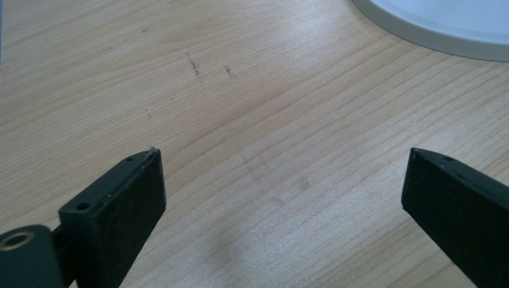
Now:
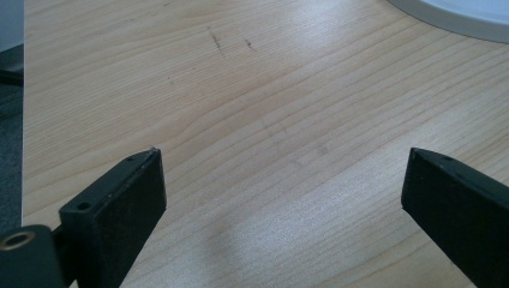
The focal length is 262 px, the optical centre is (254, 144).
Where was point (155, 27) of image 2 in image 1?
[133, 54]
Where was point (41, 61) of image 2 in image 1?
[17, 96]
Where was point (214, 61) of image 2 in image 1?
[192, 90]
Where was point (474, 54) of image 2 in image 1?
[458, 73]
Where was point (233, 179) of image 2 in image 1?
[212, 220]
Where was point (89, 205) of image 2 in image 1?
on the gripper
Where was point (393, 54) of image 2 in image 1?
[375, 76]
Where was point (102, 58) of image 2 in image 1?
[79, 90]
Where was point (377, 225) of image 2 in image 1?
[363, 267]
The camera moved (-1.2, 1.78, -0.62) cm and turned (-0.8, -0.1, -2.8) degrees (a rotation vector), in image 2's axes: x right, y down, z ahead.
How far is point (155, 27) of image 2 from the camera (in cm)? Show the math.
Match in image 1: (133, 54)
Lens distortion: small
Corrected for the turn = (133, 54) rotated by (0.8, 0.1, 2.8) degrees = (138, 44)
Shift in x = 138 - 155 = -17 px
Pixels from centre = 138 - 254 = -116 px
Depth = (focal length * move right - pixels from centre * move ahead) / shift = (262 * (-1.2) - (-116) * (-0.62)) / (-17) = (-314.4 - 71.92) / (-17) = -386.32 / (-17) = 22.7 cm
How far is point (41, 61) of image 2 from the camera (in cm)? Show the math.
Match in image 1: (17, 96)
Lens distortion: small
Corrected for the turn = (17, 96) rotated by (0.8, 0.1, 2.8) degrees = (20, 81)
Shift in x = 20 - 41 = -21 px
Pixels from centre = 20 - 254 = -234 px
Depth = (focal length * move right - pixels from centre * move ahead) / shift = (262 * (-1.2) - (-234) * (-0.62)) / (-21) = (-314.4 - 145.08) / (-21) = -459.48 / (-21) = 21.9 cm
